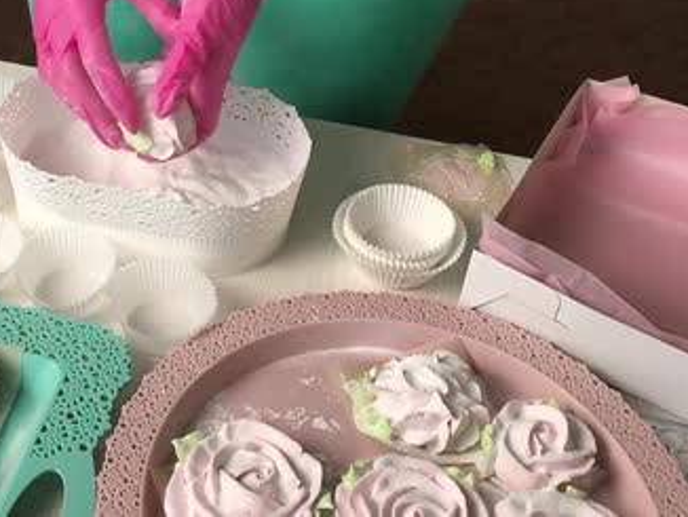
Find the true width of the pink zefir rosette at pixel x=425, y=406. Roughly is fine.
about 0.08 m

